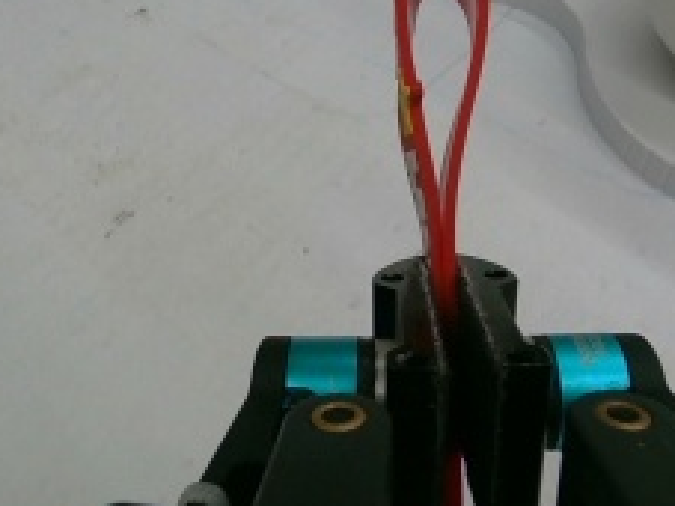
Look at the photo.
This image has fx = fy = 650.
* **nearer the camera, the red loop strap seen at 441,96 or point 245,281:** point 245,281
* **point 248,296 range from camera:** 9.7 inches
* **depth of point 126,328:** 9.7 inches
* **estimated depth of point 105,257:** 10.5 inches
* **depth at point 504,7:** 12.9 inches
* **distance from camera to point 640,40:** 11.2 inches
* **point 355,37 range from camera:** 12.9 inches
